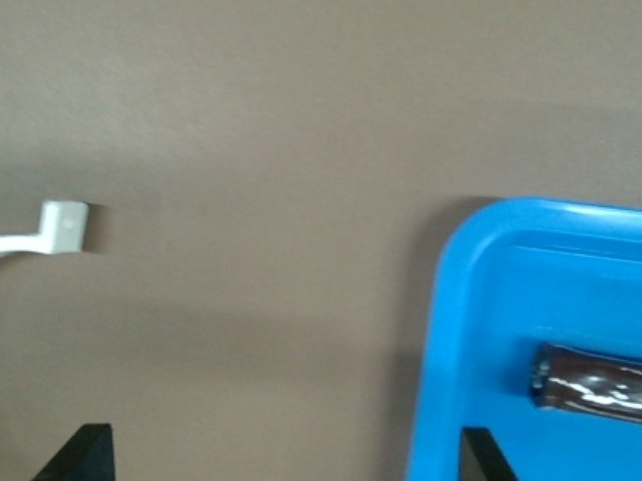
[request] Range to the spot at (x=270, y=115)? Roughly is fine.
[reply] 0.28 m.
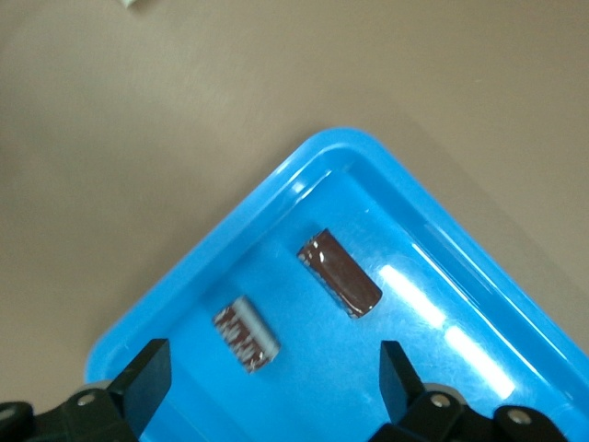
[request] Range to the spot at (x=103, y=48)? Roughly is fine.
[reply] 0.27 m.
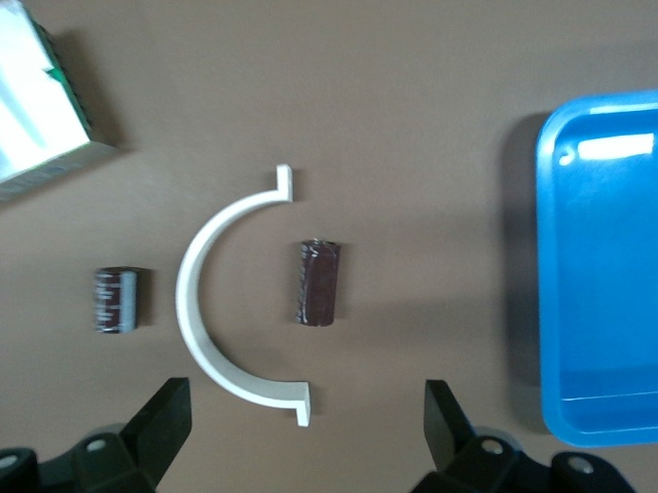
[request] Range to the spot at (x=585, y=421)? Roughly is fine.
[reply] 0.31 m.
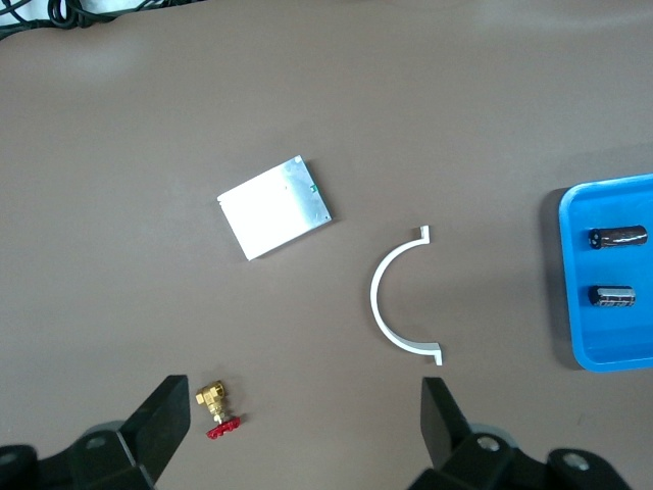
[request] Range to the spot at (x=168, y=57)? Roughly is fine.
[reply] 0.58 m.
